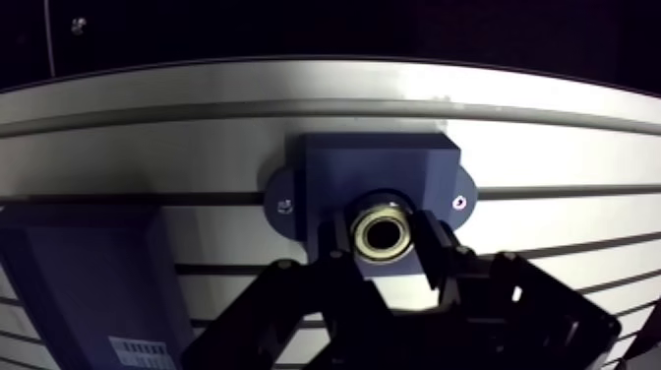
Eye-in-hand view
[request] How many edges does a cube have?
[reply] A cube has twelve edges.
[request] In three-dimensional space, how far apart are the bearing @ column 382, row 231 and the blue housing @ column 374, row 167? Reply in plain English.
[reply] The vector from the bearing @ column 382, row 231 to the blue housing @ column 374, row 167 has a length of 3.1 cm.
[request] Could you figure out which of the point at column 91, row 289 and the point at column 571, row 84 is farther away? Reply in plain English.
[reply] Looking at the point at column 91, row 289 and the point at column 571, row 84, the one further back is the point at column 91, row 289.
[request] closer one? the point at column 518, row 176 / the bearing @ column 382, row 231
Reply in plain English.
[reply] Looking at the point at column 518, row 176 and the bearing @ column 382, row 231, what sits nearer the lens is the bearing @ column 382, row 231.
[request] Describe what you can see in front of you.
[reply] A blue block with a rounded tab on each side is mounted on a pale slatted panel, and a brass-coloured metal ring sits in front of it between my black gripper fingers. Another dark blue box with a printed label is at the left, and the area beyond the top edge of the panel is very dark.
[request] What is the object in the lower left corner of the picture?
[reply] A dark blue box-shaped object
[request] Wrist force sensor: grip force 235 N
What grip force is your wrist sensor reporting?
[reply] 235 N
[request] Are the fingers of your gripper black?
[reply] Yes, they are black.
